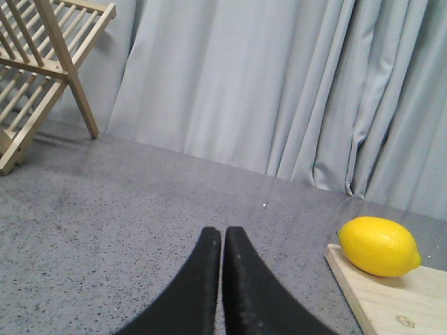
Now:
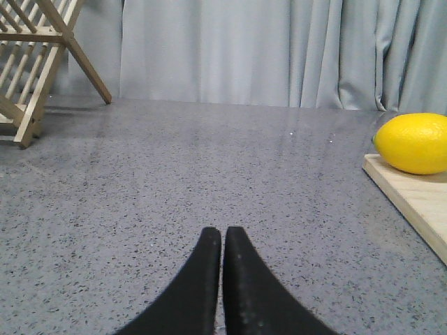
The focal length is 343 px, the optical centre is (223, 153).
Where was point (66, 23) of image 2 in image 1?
[74, 62]
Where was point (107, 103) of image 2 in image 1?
[92, 138]
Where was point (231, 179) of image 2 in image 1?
hidden
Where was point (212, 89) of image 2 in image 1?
[197, 144]
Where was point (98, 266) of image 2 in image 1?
[60, 325]
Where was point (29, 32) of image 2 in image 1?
[36, 64]
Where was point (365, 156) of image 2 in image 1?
[328, 245]
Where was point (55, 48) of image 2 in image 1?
[57, 84]
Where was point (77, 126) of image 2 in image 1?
[60, 159]
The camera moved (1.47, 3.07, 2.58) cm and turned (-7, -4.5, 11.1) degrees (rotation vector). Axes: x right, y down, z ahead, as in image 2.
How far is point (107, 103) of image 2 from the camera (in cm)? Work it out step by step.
In image 1: (92, 138)
Lens distortion: small
Without the rotation = (92, 138) rotated by (7, 4.5, -11.1) degrees = (117, 119)
Disparity in y = 119 − 103 = 16 px
Pixels from centre = 119 − 153 = -34 px
Depth = (focal length × move down − pixels from centre × move ahead) ÷ disparity = (343 × 3.07 − (-34) × 2.58) ÷ 16 = (1053.01 − (-87.72)) ÷ 16 = 1140.73 ÷ 16 = 71.3 cm
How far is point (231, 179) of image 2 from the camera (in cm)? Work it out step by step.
In image 1: hidden, so can't triangulate
Depth ≈ 39.7 cm
